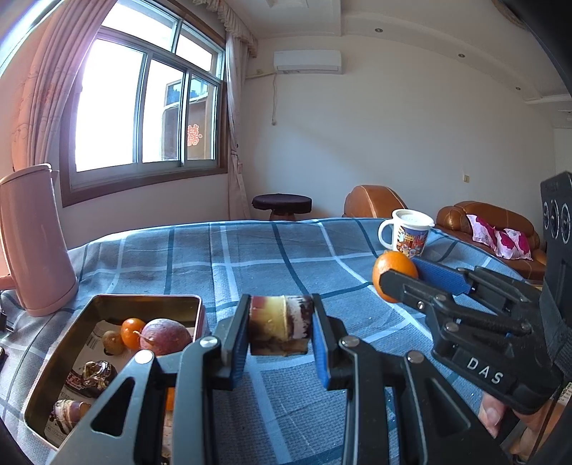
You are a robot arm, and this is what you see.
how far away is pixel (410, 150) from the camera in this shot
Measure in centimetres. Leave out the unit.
203.2

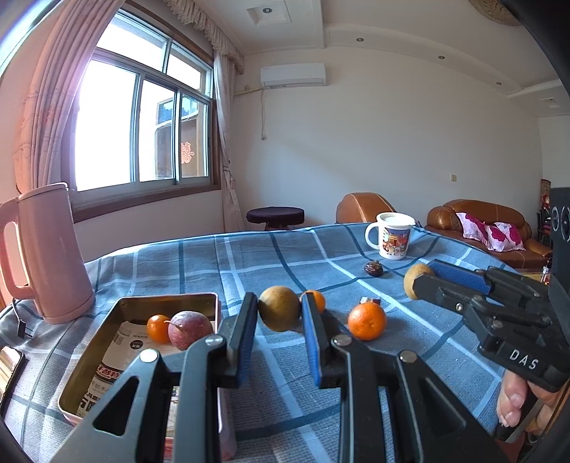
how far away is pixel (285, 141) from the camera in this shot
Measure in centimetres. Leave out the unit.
239.2

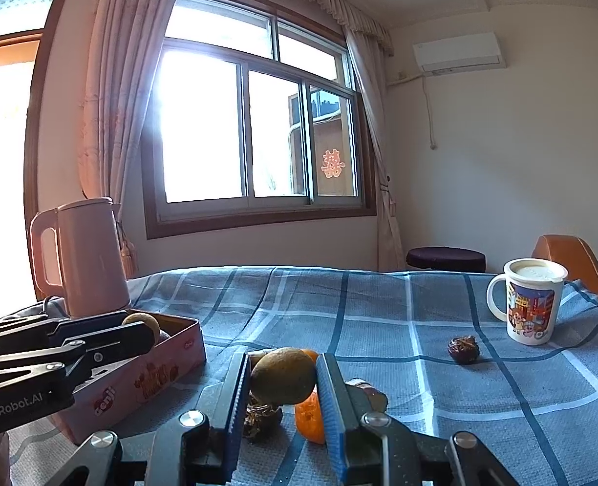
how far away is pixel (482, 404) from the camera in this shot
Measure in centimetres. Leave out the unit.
20.4

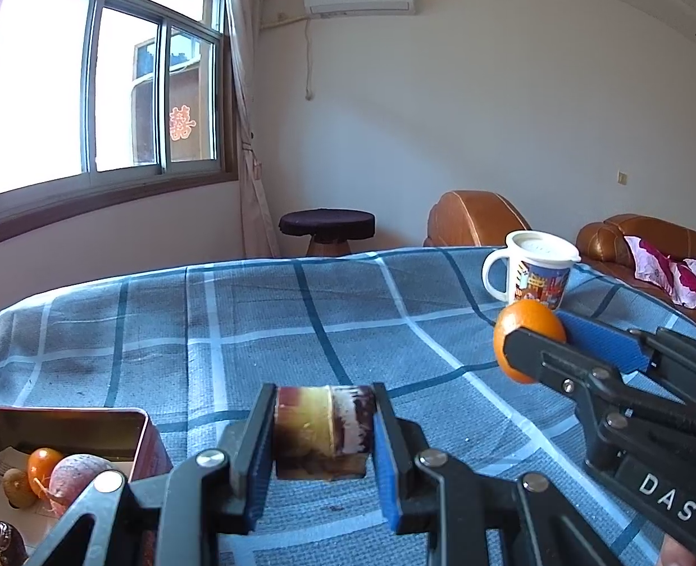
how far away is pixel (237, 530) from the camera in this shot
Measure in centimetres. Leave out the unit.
6.1

